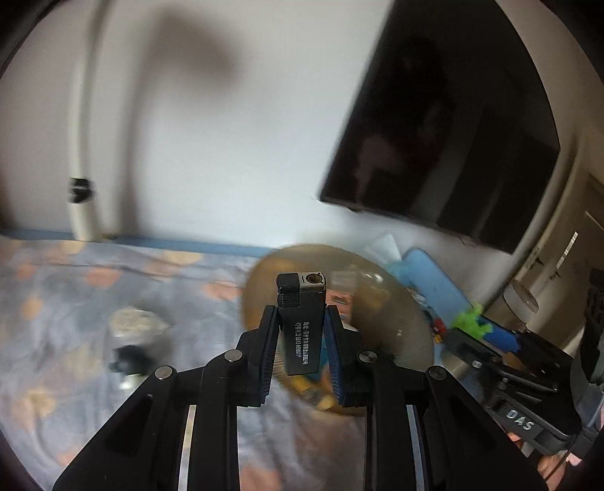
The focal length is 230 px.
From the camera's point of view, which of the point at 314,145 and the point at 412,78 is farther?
the point at 314,145

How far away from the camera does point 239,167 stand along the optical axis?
1.108 ft

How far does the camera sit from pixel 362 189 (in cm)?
30.1

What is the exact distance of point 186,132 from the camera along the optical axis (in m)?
0.277

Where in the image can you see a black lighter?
(302, 336)

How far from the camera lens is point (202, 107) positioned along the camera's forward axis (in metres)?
0.261

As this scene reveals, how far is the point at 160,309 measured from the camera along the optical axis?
0.869 feet

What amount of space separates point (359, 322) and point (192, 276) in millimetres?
275

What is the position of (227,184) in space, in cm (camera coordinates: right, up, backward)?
(-11.6, 10.9, -35.1)

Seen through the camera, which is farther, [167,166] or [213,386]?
[167,166]

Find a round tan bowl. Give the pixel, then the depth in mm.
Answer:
(393, 310), 361 mm

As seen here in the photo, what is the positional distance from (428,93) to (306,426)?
1.445 feet

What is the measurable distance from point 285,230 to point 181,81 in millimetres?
320

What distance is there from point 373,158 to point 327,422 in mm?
331

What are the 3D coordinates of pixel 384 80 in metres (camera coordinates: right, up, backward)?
(0.101, 0.205, -0.207)

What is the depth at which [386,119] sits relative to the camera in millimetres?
242

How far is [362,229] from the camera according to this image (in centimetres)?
48.5

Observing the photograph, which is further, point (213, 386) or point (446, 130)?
point (446, 130)

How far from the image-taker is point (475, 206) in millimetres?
392
